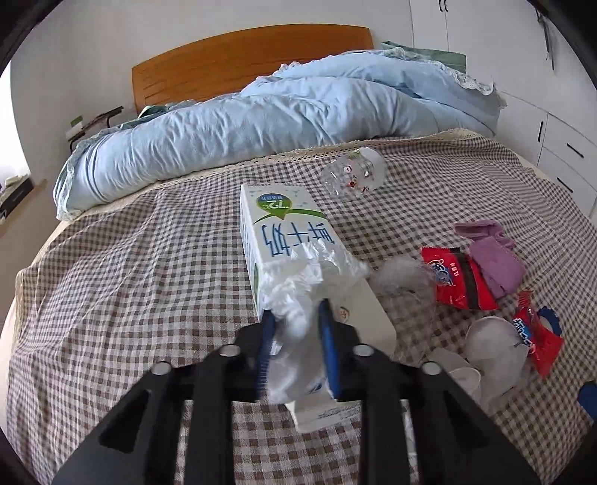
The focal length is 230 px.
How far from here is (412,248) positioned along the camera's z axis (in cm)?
25.3

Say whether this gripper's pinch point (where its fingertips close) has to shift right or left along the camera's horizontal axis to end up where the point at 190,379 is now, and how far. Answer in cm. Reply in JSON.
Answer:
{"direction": "left", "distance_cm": 3.7}

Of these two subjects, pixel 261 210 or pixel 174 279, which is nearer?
pixel 261 210

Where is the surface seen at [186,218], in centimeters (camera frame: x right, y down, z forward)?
(-17.0, -5.2, 33.0)

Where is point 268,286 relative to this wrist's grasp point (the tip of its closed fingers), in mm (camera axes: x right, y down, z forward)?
(-14, -16, -11)

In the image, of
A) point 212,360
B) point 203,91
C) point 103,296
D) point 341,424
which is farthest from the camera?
point 203,91

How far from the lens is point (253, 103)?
1.401 feet

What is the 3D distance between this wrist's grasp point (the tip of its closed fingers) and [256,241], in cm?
5.9

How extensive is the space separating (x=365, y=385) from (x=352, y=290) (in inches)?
3.07

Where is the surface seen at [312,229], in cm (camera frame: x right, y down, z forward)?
(1.3, -1.7, 18.0)

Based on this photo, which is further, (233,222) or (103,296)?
(233,222)

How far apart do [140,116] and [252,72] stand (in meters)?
0.884

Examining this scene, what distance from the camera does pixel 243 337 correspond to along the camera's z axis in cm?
8.8

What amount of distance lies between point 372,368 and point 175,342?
0.171 m

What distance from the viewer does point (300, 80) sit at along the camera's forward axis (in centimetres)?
46.7

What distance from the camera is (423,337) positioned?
17.4 centimetres

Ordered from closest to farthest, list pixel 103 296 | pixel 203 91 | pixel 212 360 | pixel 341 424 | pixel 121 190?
1. pixel 212 360
2. pixel 341 424
3. pixel 103 296
4. pixel 121 190
5. pixel 203 91

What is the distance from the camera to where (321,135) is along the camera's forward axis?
42.7 cm

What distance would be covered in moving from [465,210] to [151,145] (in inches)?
25.01

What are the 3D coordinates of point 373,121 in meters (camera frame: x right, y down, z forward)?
(0.160, -0.265, 0.399)

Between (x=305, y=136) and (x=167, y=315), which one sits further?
(x=305, y=136)

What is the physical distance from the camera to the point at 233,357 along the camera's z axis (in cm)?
7.3

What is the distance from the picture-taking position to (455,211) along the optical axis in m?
0.292

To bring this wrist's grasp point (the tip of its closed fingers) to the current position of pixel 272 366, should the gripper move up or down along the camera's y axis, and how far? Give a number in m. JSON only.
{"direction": "down", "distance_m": 0.025}

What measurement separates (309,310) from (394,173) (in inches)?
14.02

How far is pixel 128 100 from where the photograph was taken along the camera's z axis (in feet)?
3.387

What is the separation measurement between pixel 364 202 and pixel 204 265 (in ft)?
0.791
